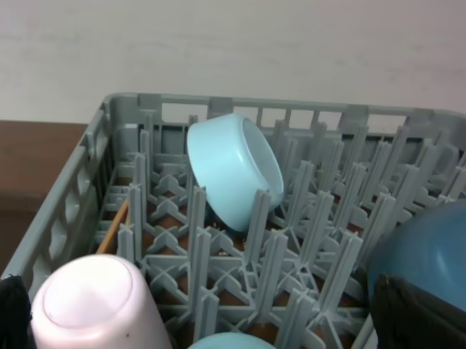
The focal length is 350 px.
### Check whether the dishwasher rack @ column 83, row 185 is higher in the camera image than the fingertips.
yes

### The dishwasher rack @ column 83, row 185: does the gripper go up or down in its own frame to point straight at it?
down

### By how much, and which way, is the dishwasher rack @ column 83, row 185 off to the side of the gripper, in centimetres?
left by 10.1 centimetres

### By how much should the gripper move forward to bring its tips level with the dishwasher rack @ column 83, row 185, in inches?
about 8.5 inches

